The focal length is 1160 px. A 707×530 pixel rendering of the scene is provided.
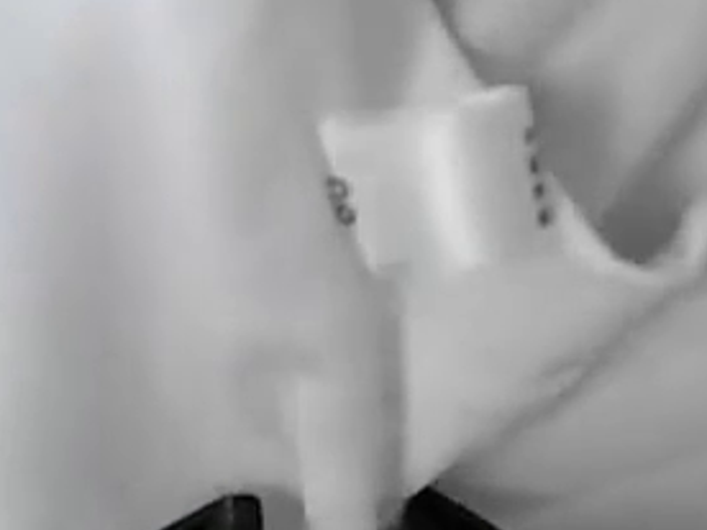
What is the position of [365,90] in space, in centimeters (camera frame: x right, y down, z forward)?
(0.1, -1.7, 11.3)

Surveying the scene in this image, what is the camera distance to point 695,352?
0.125 m

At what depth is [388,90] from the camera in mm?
113

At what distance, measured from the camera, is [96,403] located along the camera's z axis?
130 mm

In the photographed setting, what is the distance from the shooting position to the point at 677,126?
11.7 centimetres

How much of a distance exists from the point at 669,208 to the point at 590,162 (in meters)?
0.010

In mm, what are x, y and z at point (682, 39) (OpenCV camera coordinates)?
(31, -21, 113)

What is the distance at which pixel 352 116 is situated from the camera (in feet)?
0.372

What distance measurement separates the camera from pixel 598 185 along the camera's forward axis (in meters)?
0.118

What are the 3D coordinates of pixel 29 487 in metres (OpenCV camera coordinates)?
(-0.038, 0.026, 0.134)

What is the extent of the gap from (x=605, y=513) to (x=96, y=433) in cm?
6.0

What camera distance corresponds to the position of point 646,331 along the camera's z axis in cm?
12.4

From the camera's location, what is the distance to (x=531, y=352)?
12.2 cm

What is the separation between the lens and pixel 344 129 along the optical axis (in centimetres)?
11.4
